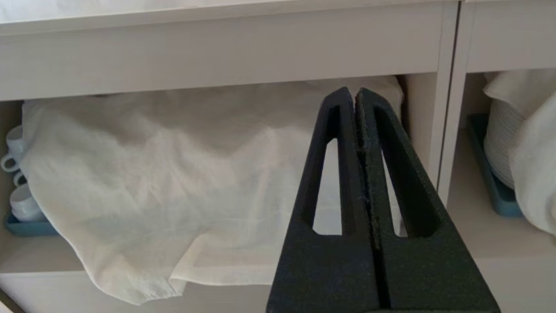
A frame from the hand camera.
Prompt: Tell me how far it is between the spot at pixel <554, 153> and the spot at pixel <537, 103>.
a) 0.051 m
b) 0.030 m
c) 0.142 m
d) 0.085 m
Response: d) 0.085 m

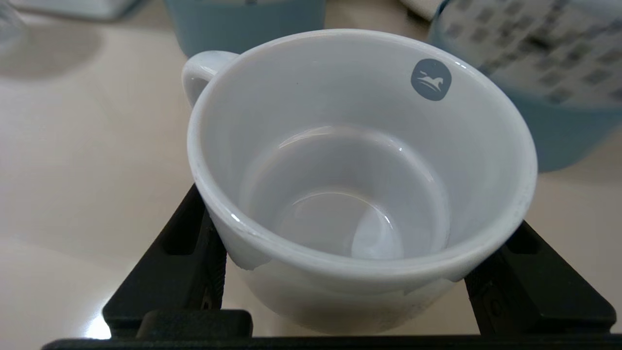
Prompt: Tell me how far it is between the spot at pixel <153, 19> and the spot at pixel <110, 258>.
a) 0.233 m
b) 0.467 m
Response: a) 0.233 m

